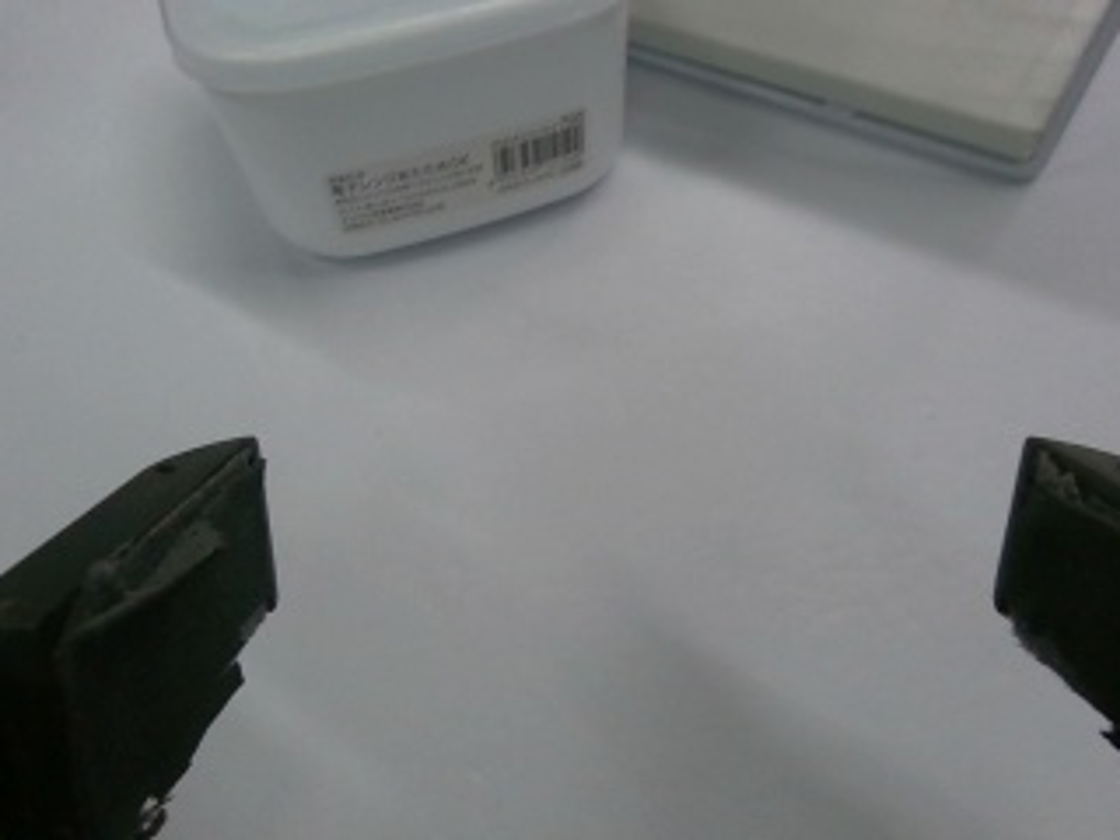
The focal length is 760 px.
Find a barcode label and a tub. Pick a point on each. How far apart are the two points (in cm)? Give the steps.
Barcode label: at (460, 169), depth ≈ 19.9 cm
Tub: at (404, 106), depth ≈ 18.0 cm
Offset across the image ≈ 1.4 cm
Depth offset = 19.9 - 18.0 = 1.9 cm
Total distance = √(offset across the image² + depth offset²) = √(1.4² + 1.9²) = 2.4 cm
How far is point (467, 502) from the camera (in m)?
0.171
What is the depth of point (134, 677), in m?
0.065
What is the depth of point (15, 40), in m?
0.300
